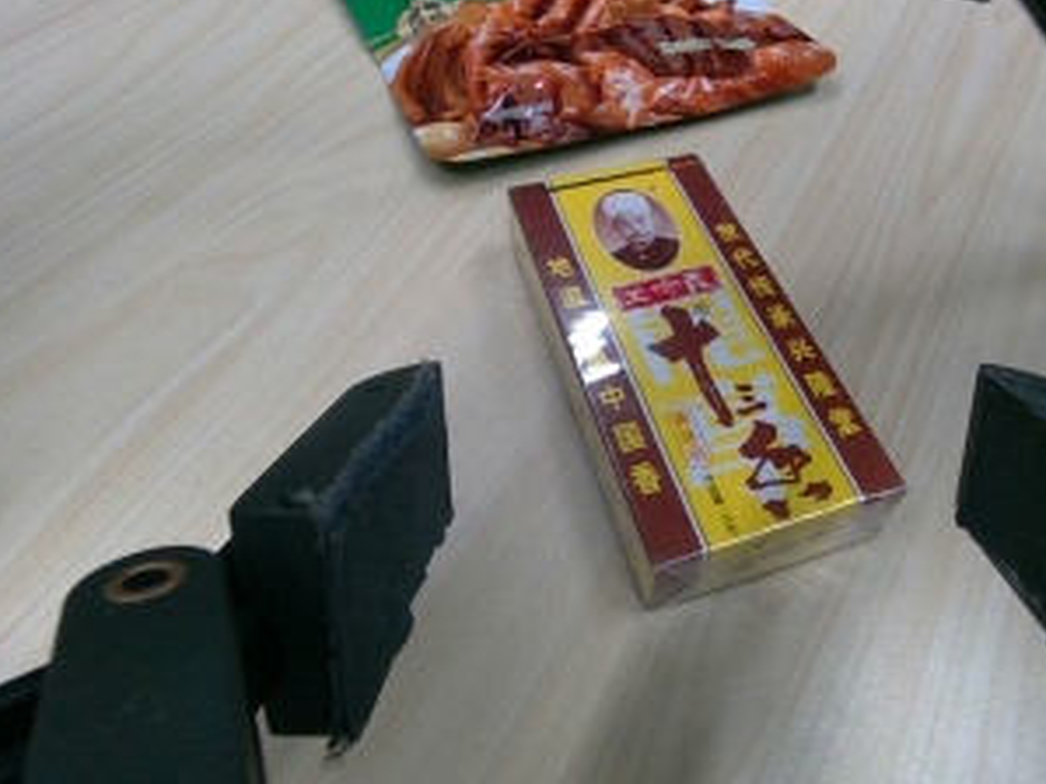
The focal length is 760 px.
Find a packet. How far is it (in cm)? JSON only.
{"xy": [550, 43], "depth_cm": 28.4}
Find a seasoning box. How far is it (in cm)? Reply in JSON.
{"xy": [750, 477], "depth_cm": 16.1}
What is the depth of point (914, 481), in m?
0.193
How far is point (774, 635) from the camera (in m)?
0.167
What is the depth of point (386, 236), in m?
0.234
